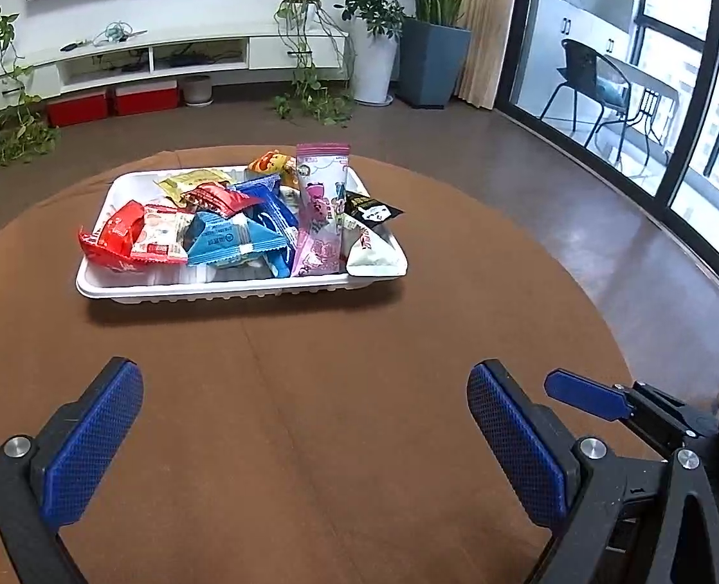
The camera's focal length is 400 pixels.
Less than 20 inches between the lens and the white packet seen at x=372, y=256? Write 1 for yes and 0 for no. 1
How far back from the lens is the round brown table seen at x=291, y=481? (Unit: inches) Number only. 11.2
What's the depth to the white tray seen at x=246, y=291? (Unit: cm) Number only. 39.9
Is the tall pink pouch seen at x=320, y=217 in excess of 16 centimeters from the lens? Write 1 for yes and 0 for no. 1
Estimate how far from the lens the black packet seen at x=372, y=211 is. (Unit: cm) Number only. 42.0
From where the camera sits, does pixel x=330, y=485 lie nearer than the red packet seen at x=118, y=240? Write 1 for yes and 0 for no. 1
